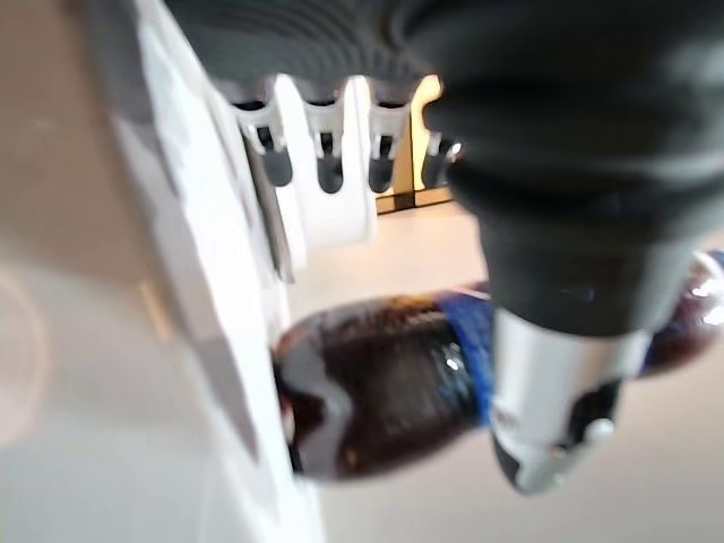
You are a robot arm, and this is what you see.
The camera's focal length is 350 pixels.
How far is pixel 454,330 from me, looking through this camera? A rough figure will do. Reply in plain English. The depth of pixel 454,330 is 12 cm.
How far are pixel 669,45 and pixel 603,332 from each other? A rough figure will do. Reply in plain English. The Euclidean distance from pixel 669,45 to pixel 603,332 measures 4 cm.
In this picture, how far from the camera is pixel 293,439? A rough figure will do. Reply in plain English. In camera coordinates, pixel 293,439 has a depth of 12 cm.
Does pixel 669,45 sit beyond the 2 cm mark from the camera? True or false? True.
